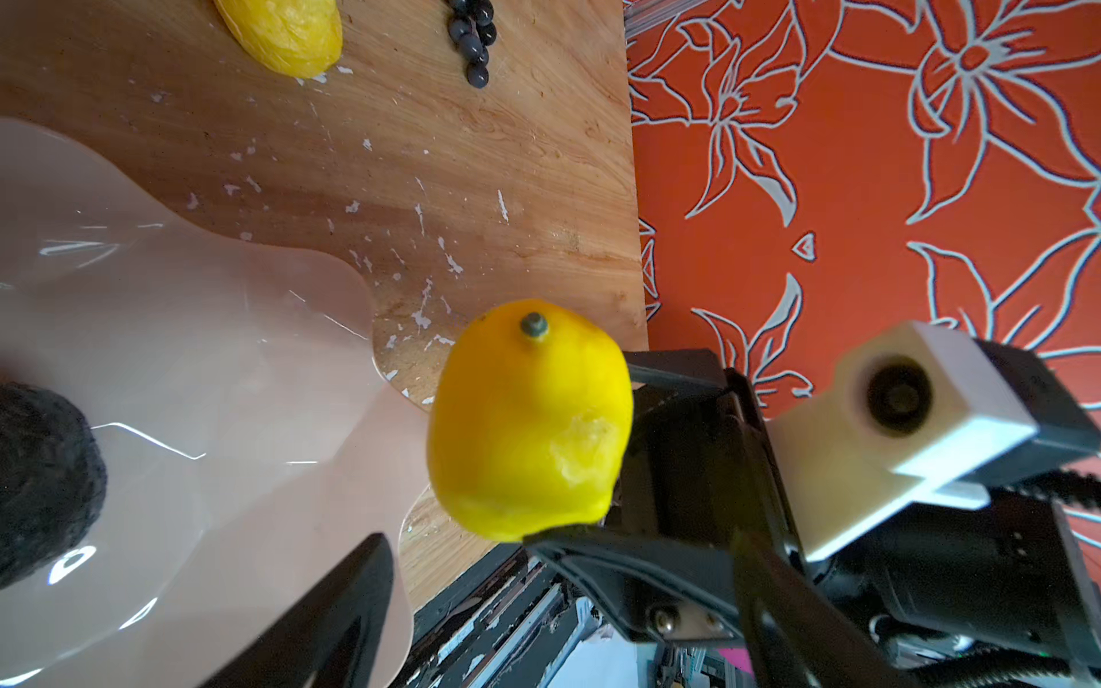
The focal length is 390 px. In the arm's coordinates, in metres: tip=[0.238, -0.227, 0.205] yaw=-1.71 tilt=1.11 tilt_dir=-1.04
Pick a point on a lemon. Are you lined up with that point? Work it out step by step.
Lemon: pixel (529, 423)
Going straight down, the gripper lands at: (485, 534)
Offset right in the picture ≈ -0.005 m, after correcting for the viewing angle (in raw pixels, the point is right of the landing spot)
Offset up in the picture ≈ 0.030 m
Picture right, in the arm's axes = (cos(yaw), sin(yaw)) = (cos(-1.71), sin(-1.71)) = (-0.139, -0.990)
Picture up, in the arm's axes = (-sin(yaw), cos(yaw)) = (0.990, -0.139)
Move = offset right · picture right + offset up · picture up = -0.005 · (-0.139, -0.990) + 0.030 · (0.990, -0.139) = (0.030, 0.001) m
New position = tip + move = (0.238, -0.227) + (0.030, 0.001) = (0.268, -0.226) m
Length of the move = √(0.030² + 0.001²) = 0.030 m
Lined up (within 0.02 m)? 0.030 ≥ 0.02, so no
